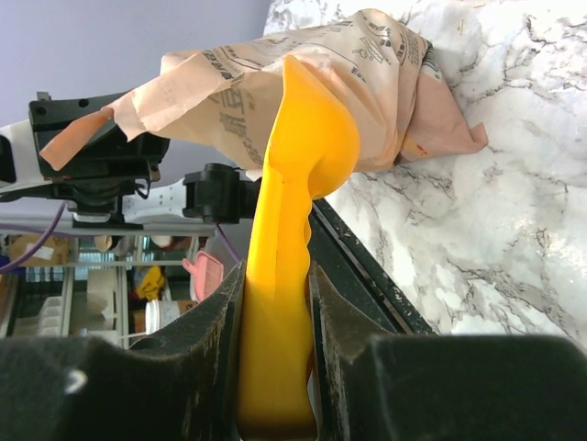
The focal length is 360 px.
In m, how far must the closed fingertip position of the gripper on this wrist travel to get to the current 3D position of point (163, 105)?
0.17

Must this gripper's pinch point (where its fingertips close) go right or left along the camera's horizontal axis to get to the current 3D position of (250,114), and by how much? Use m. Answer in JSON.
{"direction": "left", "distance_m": 0.026}

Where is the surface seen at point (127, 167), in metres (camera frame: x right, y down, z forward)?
(-0.157, -0.051, 0.333)

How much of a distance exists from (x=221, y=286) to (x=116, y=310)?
265.4cm

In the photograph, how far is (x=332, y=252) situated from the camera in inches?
18.39

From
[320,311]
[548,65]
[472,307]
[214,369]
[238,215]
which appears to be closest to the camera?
[214,369]

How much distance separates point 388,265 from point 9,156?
0.36 m

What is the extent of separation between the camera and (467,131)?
0.29 m

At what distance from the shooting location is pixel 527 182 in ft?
0.84

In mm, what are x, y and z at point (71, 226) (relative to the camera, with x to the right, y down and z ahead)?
(-446, 8, 707)

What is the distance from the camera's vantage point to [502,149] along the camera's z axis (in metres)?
0.27

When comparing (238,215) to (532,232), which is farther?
(238,215)

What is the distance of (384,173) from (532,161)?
151mm

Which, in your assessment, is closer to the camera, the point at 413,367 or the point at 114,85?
the point at 413,367

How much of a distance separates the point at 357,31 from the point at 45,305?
9.076ft

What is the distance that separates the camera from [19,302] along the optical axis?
235.2 centimetres

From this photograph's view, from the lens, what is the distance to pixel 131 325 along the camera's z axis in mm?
2388

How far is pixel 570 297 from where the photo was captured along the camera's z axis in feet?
0.76

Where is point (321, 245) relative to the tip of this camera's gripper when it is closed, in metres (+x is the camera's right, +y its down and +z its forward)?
(0.041, 0.012, 0.343)

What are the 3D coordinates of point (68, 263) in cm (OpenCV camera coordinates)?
(-146.4, 26.2, 229.4)

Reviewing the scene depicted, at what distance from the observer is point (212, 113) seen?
9.85 inches

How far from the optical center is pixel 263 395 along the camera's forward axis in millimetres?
95

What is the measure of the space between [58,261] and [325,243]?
91.89 inches

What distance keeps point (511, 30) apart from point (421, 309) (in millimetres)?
241

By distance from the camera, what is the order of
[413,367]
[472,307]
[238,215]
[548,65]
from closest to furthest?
1. [413,367]
2. [548,65]
3. [472,307]
4. [238,215]

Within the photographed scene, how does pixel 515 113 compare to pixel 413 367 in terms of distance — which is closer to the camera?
pixel 413 367

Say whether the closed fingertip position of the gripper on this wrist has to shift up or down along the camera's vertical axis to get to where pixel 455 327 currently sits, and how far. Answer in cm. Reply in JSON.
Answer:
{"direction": "down", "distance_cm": 7.0}
